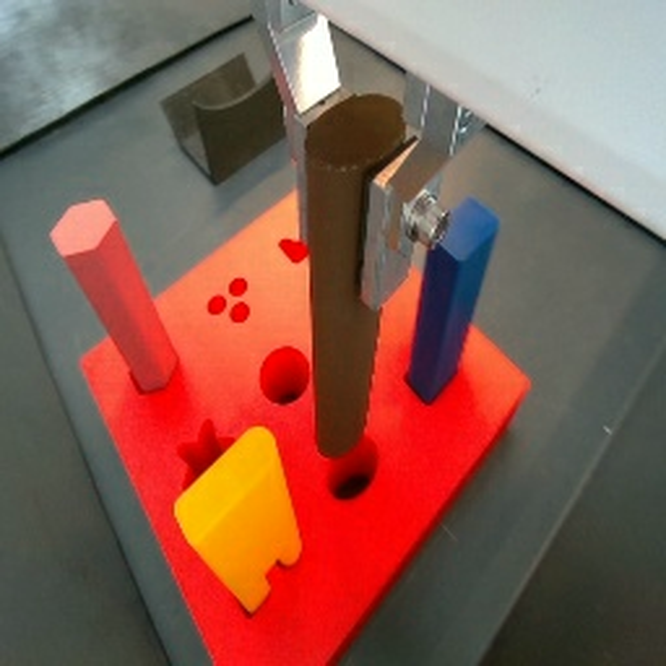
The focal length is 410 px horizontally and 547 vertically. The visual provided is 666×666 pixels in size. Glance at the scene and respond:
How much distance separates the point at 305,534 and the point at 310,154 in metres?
0.176

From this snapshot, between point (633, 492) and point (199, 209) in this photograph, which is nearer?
point (633, 492)

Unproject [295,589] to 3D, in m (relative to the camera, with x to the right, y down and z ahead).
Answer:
(-0.016, 0.104, 0.223)

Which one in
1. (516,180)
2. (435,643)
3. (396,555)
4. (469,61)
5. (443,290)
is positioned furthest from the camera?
(516,180)

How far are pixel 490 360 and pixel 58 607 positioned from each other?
0.957 feet

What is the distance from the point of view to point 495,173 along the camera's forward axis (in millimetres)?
447

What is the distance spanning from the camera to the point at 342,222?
0.394ft

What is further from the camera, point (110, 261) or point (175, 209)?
point (175, 209)

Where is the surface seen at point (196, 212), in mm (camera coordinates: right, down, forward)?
(-140, -101, 442)

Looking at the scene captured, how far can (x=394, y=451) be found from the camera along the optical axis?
256 mm

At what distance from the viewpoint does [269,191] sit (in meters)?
0.451

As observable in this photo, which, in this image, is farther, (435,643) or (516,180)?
(516,180)

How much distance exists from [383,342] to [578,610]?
0.527ft

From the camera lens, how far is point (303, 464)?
255 millimetres

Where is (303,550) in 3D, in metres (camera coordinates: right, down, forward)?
(-0.013, 0.092, 0.232)

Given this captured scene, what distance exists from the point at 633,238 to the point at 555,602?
0.989ft

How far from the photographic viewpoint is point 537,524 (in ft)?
0.913

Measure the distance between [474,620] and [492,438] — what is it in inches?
3.39

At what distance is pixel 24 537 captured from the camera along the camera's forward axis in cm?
24.6

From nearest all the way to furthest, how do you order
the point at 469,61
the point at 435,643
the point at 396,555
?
the point at 469,61 → the point at 396,555 → the point at 435,643

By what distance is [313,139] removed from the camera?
0.113 meters

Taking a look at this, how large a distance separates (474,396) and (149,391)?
22.3 cm

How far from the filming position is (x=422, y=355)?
247 millimetres
